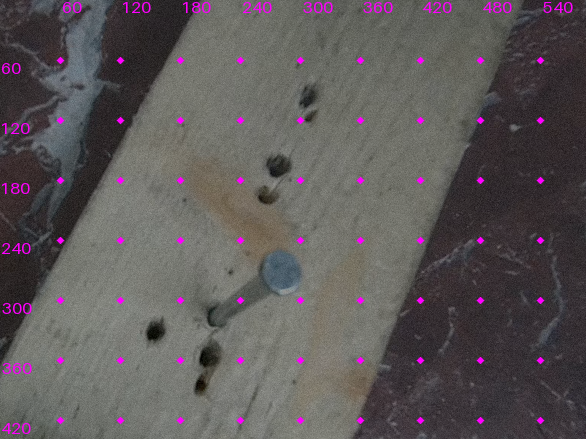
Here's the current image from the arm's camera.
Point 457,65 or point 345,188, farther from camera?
point 457,65
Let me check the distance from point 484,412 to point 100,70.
16.3 cm
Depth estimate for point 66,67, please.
16.9 cm
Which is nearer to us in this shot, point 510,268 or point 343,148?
point 343,148
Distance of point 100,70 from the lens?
17.3 cm
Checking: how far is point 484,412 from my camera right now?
18.0 cm
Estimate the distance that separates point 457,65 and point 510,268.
7.0 cm
